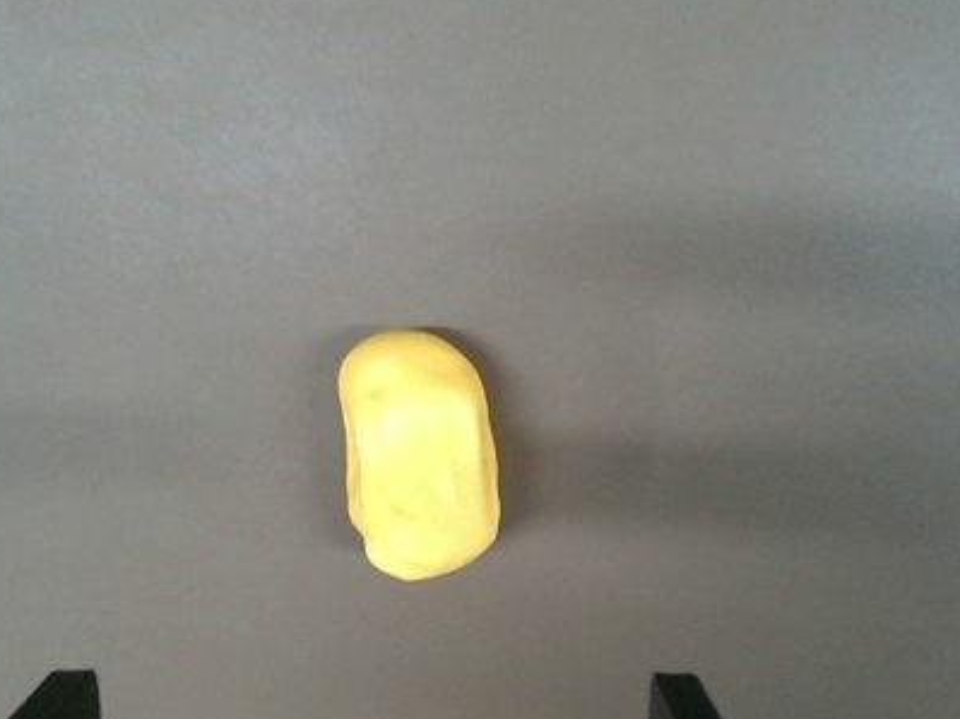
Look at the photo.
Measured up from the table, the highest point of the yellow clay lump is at 5.7 cm.
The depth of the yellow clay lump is 30.7 cm.
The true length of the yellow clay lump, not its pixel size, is 8.6 cm.
